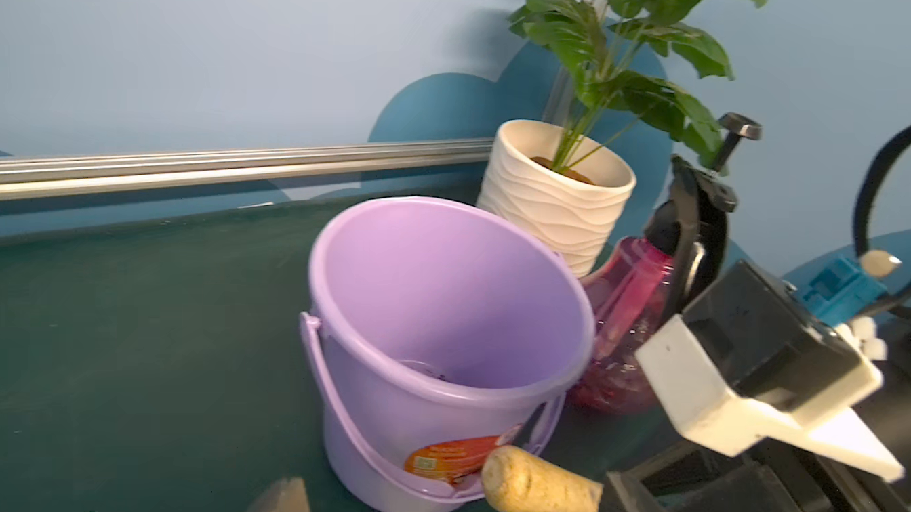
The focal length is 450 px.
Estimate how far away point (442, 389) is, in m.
0.24
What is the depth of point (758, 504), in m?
0.17
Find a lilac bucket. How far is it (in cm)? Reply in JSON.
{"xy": [447, 334], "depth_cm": 44.7}
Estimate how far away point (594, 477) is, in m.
0.42
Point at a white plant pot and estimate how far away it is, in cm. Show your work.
Location: (569, 212)
Edges: (490, 157), (615, 223)
Size in pixels = √((615 - 490)² + (223 - 157)²) = 141 px
Real size ≈ 18.0 cm
Distance = focal length × real size / size in pixels = 450 × 18.0 / 141 = 57.4 cm
